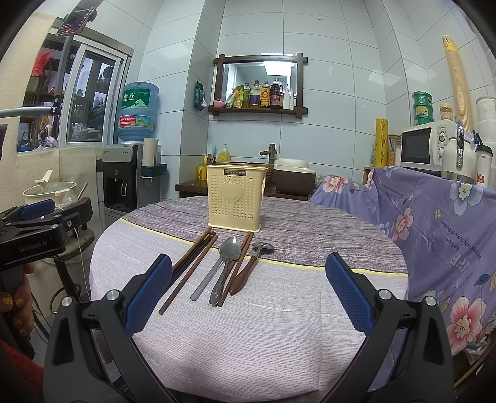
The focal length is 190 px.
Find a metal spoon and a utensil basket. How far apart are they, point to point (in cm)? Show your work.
Metal spoon: pixel (228, 249), depth: about 32.4 cm
Utensil basket: pixel (236, 188), depth: about 43.8 cm
Offset across the image: about 11.4 cm
Depth offset = 43.8 - 32.4 = 11.4 cm
Distance = sqrt(offset across the image^2 + depth offset^2) = sqrt(11.4^2 + 11.4^2) = 16.1 cm
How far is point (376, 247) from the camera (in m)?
0.367
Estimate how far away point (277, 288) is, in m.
0.252
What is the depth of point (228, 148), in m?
1.468
